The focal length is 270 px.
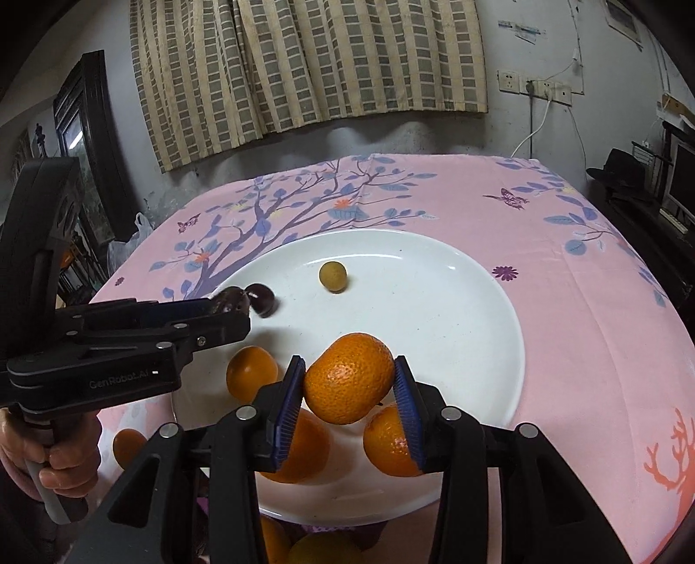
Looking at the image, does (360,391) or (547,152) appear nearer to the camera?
(360,391)

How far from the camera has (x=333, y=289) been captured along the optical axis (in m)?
0.243

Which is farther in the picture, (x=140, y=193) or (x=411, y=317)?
(x=140, y=193)

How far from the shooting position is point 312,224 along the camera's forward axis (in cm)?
36.6

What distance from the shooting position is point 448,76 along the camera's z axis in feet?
1.956

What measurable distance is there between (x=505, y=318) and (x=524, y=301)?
0.193ft

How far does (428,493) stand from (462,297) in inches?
5.99

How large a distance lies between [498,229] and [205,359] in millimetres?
343

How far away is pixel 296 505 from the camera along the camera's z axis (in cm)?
10.0

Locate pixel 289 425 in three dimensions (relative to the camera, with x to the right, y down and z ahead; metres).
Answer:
(-0.021, 0.045, 0.082)

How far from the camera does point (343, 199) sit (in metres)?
0.400

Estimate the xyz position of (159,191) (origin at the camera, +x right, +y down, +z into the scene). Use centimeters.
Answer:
(-106.4, -58.2, 113.8)

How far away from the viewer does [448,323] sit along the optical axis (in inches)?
7.69

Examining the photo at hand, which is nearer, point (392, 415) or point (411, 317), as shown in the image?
point (392, 415)

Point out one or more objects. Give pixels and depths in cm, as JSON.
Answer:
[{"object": "plate", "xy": [456, 304], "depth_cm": 20.3}]

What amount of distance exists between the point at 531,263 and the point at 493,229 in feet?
0.250

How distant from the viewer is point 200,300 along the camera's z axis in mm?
173

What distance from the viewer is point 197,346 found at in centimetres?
12.2
